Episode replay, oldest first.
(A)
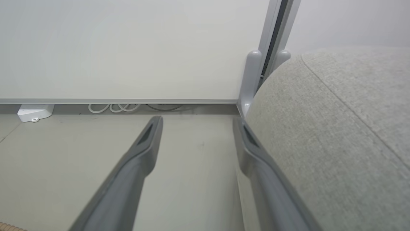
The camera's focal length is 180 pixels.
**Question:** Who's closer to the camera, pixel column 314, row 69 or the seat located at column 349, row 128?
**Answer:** The closer one is the seat located at column 349, row 128.

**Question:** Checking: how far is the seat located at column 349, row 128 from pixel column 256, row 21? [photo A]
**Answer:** Roughly 38.4 cm.

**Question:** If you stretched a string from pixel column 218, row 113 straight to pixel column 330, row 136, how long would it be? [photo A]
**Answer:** That's roughly 51.6 cm.

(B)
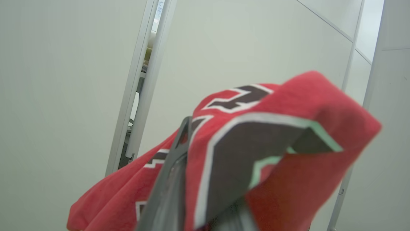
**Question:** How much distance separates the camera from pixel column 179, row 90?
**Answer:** Estimated at 58.8 cm.

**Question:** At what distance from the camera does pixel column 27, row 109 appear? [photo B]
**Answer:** The depth is 40.1 cm.

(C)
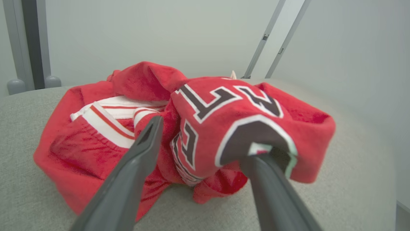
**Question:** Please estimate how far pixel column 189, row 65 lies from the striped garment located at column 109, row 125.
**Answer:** Looks like 72.9 cm.

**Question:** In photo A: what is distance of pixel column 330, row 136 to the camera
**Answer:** It's roughly 13.4 cm from the lens.

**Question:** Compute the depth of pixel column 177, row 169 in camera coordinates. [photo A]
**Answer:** Its depth is about 46.1 cm.

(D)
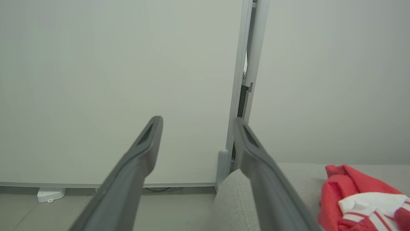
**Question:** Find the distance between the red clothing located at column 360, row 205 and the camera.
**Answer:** Roughly 22.5 cm.

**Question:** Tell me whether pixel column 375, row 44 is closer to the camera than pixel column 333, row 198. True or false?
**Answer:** False.

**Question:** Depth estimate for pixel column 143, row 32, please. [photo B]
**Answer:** About 49.7 cm from the camera.

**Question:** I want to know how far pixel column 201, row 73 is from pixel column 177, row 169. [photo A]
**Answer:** It's about 27.1 cm.

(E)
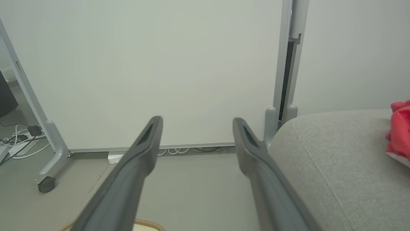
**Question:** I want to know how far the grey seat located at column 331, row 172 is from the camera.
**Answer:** Close to 27.9 cm.

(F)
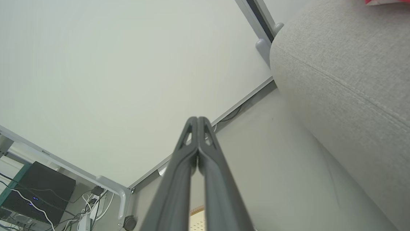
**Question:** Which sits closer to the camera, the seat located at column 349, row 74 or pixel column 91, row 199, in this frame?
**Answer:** The nearer one is the seat located at column 349, row 74.

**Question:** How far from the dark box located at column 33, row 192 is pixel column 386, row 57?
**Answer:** Close to 210.5 cm.

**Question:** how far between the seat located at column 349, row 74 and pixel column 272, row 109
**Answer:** Just about 53.2 cm.

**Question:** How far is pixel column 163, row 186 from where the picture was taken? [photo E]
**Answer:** About 69.6 cm.

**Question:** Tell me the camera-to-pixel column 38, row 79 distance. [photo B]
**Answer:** It's about 40.2 cm away.

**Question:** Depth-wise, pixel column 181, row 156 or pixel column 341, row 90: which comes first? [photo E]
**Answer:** Going with pixel column 341, row 90.

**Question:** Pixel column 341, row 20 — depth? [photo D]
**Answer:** 56.6 cm or so.

